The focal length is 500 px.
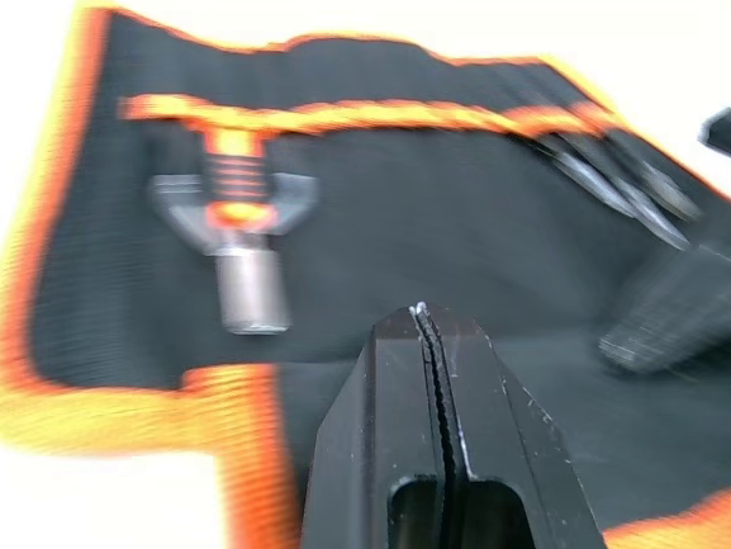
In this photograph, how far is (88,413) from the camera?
86 mm

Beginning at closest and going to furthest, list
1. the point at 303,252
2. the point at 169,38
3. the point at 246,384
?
the point at 246,384 < the point at 303,252 < the point at 169,38

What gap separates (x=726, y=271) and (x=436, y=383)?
3.13 inches

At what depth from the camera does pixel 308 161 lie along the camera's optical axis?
147mm

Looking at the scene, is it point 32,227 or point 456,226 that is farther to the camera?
point 456,226

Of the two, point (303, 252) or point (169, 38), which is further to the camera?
point (169, 38)

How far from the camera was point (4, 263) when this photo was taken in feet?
0.337

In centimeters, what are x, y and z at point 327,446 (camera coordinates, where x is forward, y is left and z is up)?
(6.3, 0.5, -2.2)

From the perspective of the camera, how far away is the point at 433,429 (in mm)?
63

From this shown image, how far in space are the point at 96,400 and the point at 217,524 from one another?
3.1 cm

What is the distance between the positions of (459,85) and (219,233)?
0.125 meters

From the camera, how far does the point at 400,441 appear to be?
0.061 meters

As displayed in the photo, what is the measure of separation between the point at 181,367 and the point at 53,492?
0.027 m

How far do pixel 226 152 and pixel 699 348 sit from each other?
0.127 m

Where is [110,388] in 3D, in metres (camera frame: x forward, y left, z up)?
(0.089, 0.045, -0.020)

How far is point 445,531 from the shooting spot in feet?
0.188

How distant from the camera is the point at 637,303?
0.113 meters

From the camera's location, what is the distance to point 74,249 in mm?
110

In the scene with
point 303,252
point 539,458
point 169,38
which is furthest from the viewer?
point 169,38

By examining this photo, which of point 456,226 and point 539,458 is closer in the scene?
point 539,458

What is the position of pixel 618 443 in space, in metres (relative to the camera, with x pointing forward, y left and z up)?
(0.099, -0.051, -0.034)

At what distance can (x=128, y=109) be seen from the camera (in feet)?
0.484

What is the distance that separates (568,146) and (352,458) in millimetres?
154
